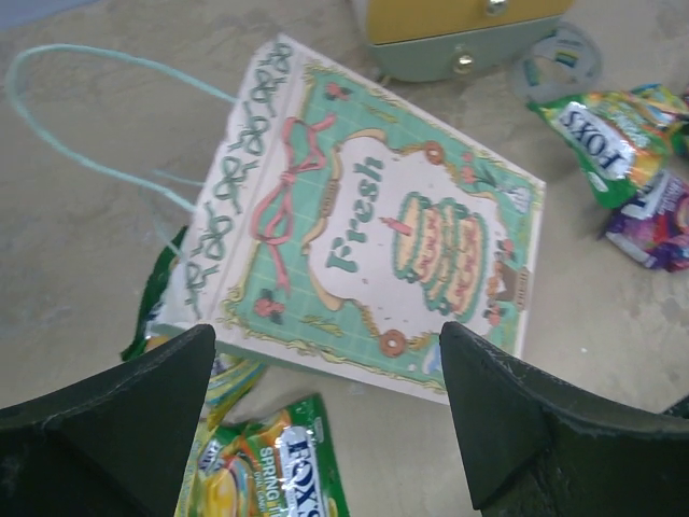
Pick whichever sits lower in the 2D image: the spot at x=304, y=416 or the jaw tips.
The spot at x=304, y=416
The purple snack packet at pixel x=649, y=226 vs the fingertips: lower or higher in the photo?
Higher
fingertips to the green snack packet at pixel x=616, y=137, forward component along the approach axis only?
Approximately 0.255 m
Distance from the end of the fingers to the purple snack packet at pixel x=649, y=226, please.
Approximately 0.442 m
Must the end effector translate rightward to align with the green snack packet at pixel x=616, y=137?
Yep
